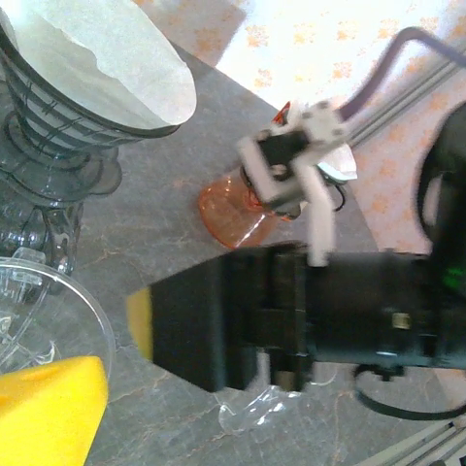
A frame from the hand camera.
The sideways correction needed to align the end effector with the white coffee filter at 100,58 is 10 cm left.
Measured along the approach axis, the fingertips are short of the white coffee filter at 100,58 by 14 cm.
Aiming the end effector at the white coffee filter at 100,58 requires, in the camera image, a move up.
